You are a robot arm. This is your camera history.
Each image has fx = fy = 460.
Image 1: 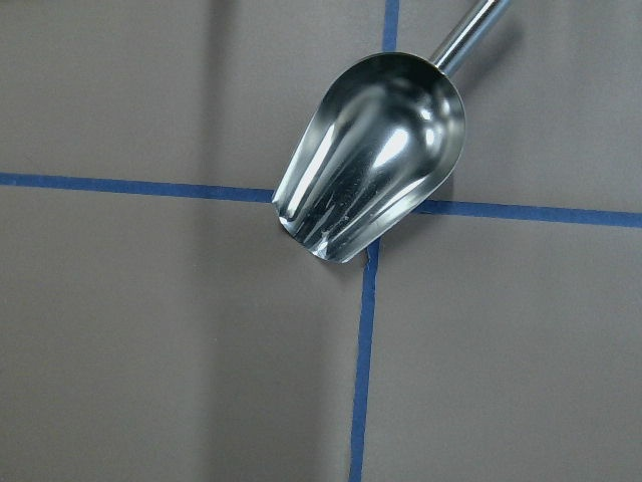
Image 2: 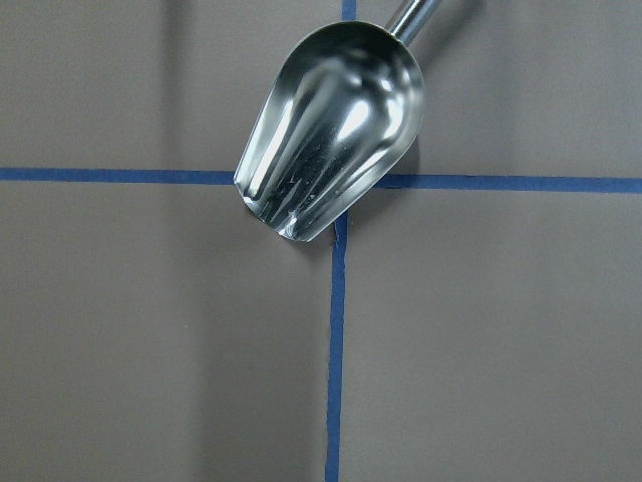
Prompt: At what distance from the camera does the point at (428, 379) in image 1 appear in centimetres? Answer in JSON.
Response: {"answer_cm": 33.2}

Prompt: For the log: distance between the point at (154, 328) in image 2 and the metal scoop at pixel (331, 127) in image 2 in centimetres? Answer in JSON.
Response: {"answer_cm": 19.7}

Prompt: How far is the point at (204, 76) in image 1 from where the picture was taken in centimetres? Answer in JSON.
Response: {"answer_cm": 35.4}

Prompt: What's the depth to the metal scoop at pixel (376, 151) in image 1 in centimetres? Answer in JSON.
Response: {"answer_cm": 31.4}

